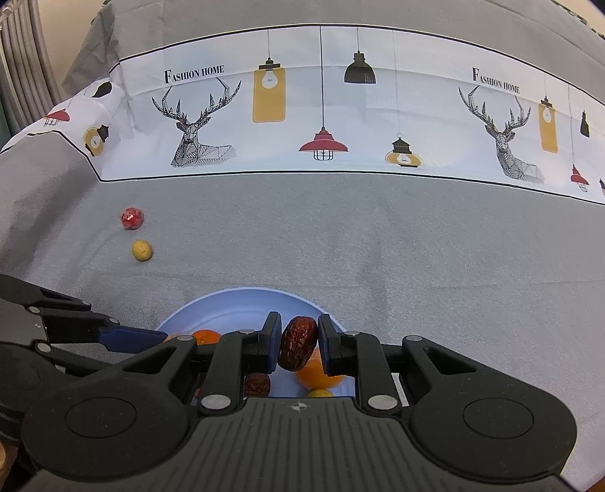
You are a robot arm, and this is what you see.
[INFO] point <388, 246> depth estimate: 0.32 metres.
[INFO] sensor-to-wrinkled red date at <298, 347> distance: 0.13 metres.
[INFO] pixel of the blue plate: <242, 303>
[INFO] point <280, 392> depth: 0.22 metres.
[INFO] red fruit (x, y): <132, 218>
